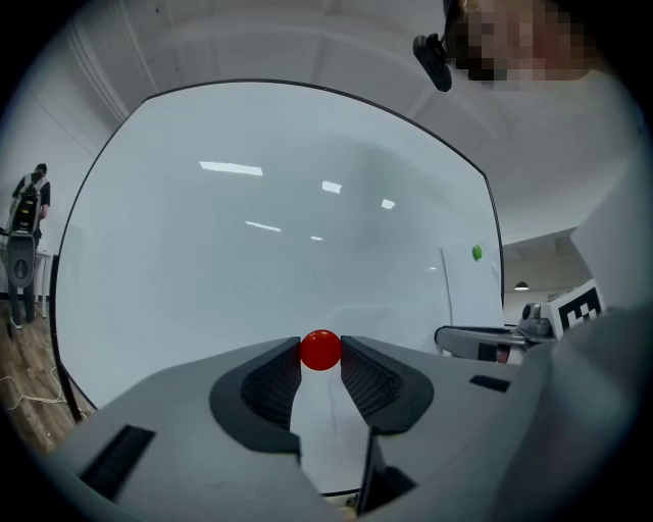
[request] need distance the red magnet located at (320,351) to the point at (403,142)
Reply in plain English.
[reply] It comes to 39.2 centimeters.
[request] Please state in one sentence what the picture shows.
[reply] The picture shows a gripper holding a round red object in front of a large, glossy whiteboard in a white room, with a person standing in the background on the left.
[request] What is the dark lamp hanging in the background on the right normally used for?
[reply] It is normally used to light a room.
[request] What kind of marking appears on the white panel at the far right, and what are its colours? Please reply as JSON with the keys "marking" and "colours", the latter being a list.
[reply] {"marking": "blocky square pattern resembling a fiducial marker", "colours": ["black", "white"]}
